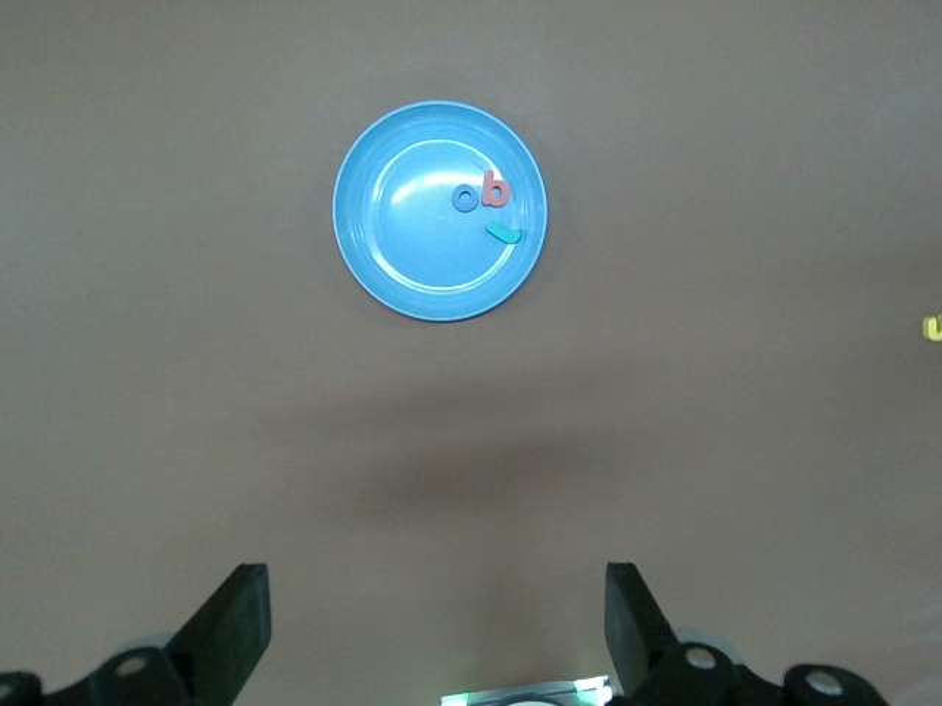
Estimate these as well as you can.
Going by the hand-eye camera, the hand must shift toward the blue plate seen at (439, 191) up.
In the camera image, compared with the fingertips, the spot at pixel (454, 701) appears lower.
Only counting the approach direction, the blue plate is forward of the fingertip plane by 39.5 cm.
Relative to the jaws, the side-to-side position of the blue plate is 2.5 cm left.
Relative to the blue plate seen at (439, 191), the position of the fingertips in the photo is lower.
